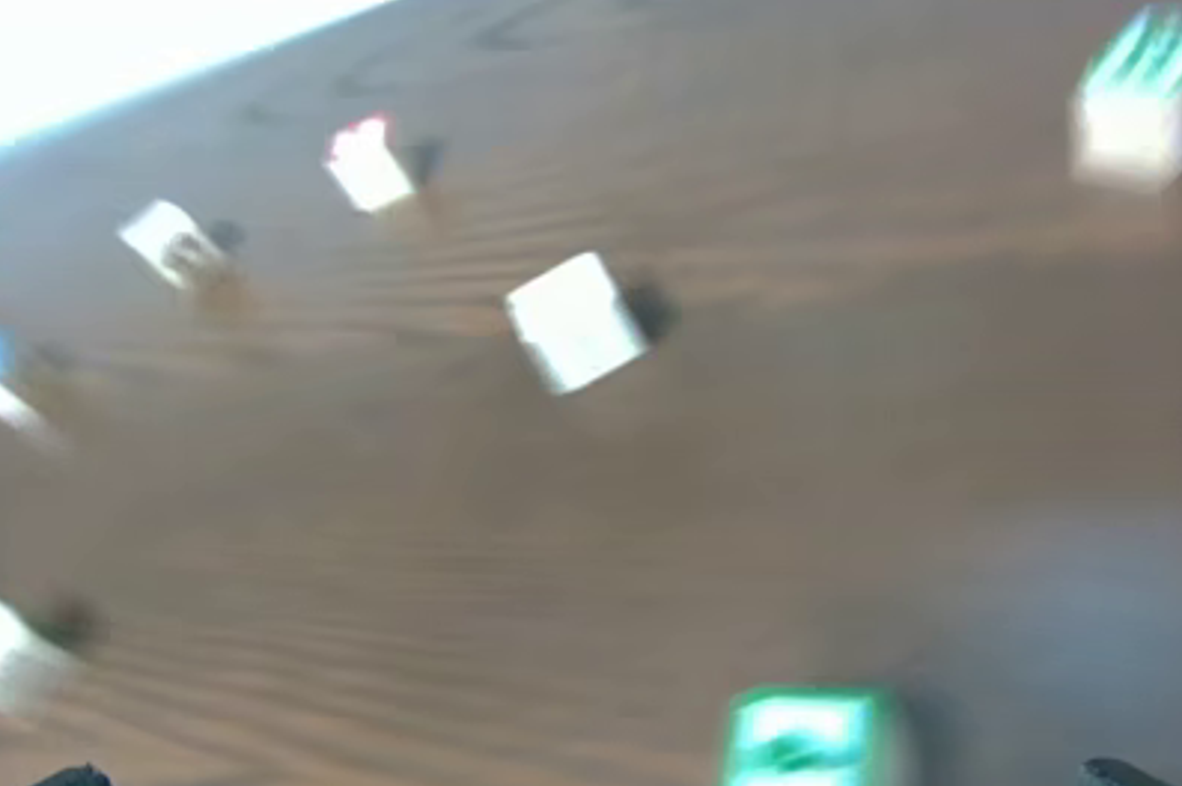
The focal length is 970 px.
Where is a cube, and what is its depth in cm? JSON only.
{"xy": [570, 314], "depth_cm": 31.7}
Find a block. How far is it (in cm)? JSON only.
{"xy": [1159, 90], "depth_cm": 26.7}
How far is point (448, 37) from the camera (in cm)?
56.5
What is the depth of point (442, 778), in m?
0.27
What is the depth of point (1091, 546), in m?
0.23
